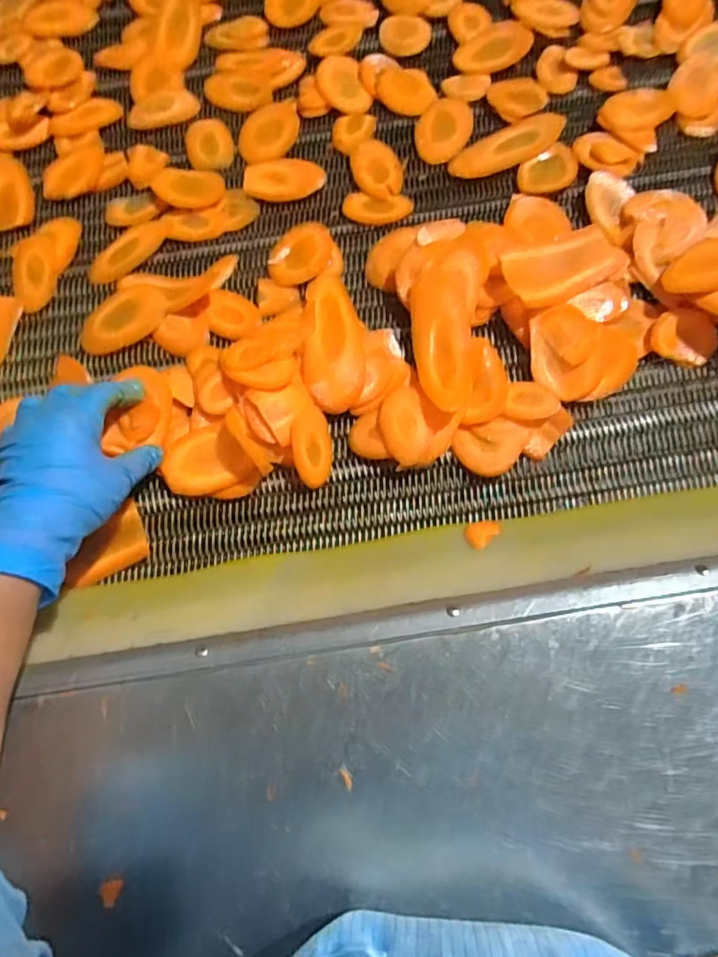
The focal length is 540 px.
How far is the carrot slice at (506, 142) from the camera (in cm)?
50.0
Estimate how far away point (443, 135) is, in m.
0.507
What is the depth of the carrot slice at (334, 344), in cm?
44.6
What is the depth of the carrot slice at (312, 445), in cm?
41.7
